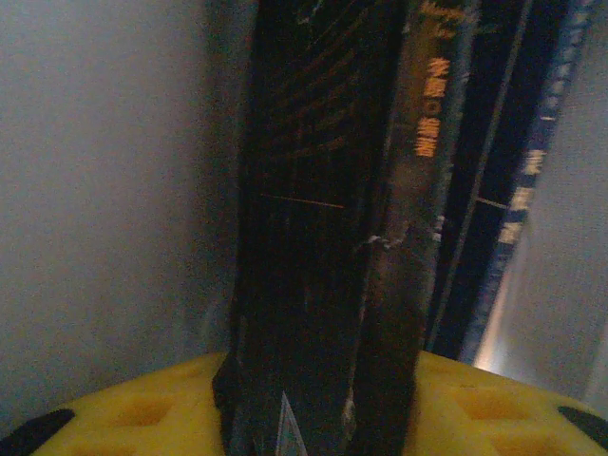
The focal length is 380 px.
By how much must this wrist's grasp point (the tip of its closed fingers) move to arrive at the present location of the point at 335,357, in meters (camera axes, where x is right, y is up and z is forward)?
(0.004, 0.011, -0.023)

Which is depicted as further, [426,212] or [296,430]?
[296,430]

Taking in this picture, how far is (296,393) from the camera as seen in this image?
0.082m

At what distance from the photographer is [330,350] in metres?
0.071

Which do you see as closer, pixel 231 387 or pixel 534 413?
pixel 534 413

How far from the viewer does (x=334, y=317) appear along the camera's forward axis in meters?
0.070

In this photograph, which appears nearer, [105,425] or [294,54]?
[105,425]

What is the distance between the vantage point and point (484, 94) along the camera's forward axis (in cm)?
9.5

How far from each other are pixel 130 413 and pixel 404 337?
0.173ft

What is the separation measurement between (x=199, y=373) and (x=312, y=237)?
36 mm

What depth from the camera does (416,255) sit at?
0.204ft

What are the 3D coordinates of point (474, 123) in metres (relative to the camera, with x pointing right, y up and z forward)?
(0.045, 0.028, 0.097)

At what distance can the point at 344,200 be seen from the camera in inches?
2.69

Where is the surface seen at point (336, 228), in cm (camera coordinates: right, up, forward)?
(0.6, 0.1, 7.0)

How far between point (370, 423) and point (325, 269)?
0.095ft

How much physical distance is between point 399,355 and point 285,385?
3.3cm

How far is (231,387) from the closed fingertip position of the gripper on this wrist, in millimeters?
20

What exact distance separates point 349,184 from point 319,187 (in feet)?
0.036

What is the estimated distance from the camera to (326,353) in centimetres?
7.2

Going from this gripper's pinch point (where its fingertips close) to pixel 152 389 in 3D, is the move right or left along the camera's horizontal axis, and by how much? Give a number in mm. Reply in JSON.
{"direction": "left", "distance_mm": 31}

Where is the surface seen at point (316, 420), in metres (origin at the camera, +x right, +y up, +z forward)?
(0.003, -0.038, 0.075)

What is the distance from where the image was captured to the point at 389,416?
0.221 ft

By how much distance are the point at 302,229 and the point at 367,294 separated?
0.025m

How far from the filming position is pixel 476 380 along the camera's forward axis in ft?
0.232
